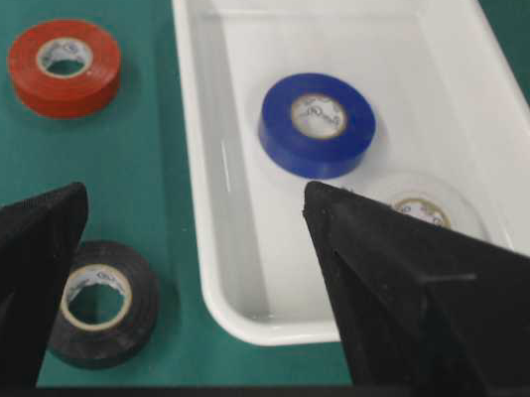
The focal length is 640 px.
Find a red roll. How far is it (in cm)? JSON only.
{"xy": [57, 95], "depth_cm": 39.8}
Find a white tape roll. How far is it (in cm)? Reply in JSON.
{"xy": [421, 197], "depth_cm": 38.1}
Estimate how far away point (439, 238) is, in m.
0.107
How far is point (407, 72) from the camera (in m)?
0.464
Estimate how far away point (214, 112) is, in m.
0.421
